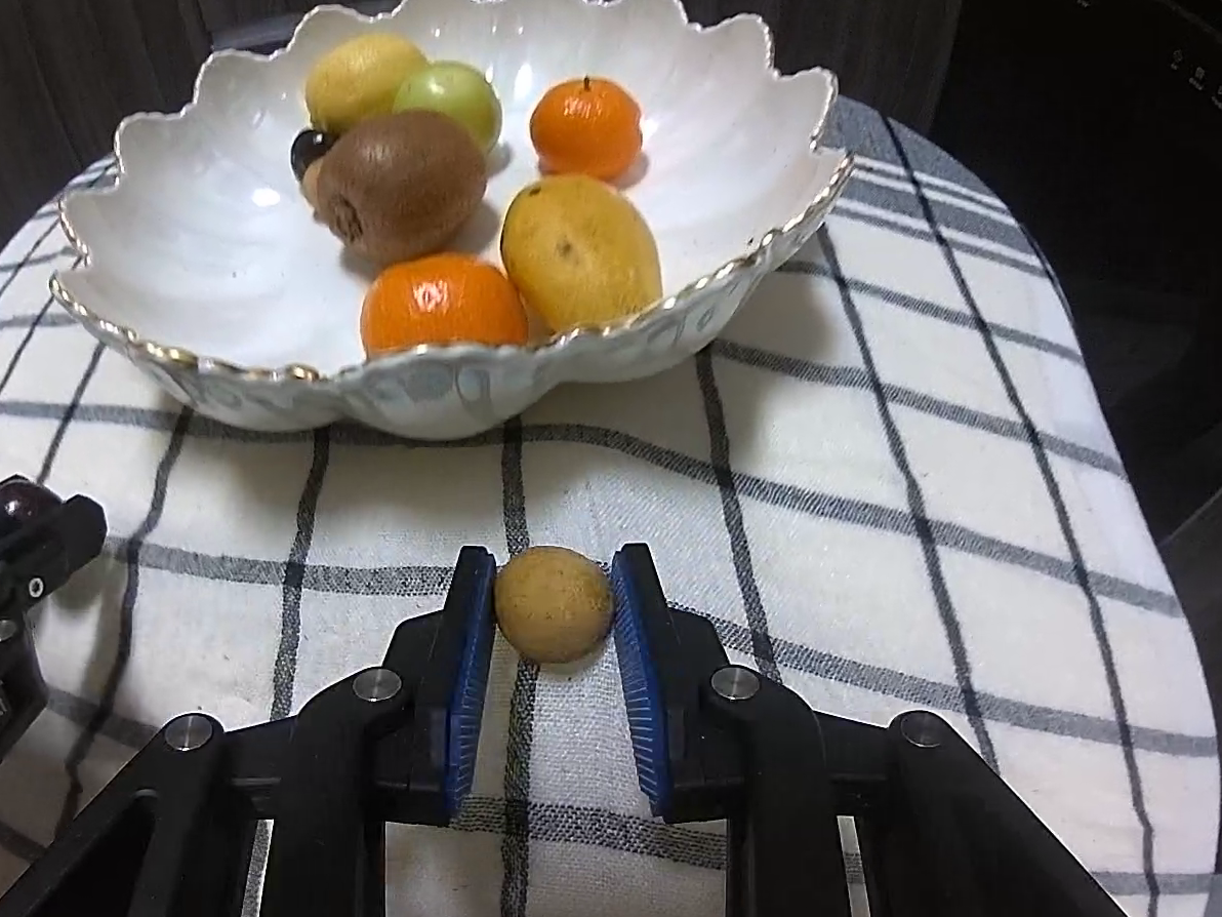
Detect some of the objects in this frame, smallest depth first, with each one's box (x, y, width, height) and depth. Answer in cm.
- green fruit: [500, 174, 161, 158], 15.7 cm
- orange tangerine: [360, 253, 169, 104], 16.0 cm
- brown kiwi: [313, 111, 173, 155], 19.3 cm
- orange tangerine: [530, 76, 112, 105], 23.2 cm
- green fruit: [394, 62, 108, 90], 23.4 cm
- green fruit: [304, 32, 122, 103], 24.5 cm
- dark purple grape: [290, 128, 48, 55], 25.1 cm

